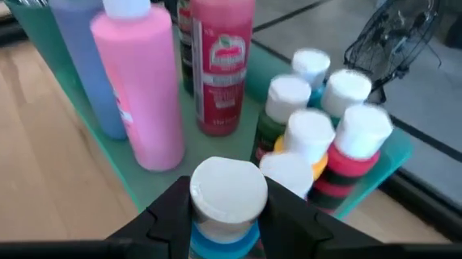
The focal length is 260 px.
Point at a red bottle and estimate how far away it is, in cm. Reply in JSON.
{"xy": [219, 64], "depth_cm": 21.2}
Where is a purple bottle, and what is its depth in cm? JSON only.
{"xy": [86, 56], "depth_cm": 20.3}
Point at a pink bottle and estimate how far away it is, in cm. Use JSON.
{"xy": [142, 89], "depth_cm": 17.4}
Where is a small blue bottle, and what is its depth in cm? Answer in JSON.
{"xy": [223, 243], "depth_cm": 9.9}
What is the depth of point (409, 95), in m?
1.572
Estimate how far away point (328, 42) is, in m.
2.003
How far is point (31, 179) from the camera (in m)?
0.249
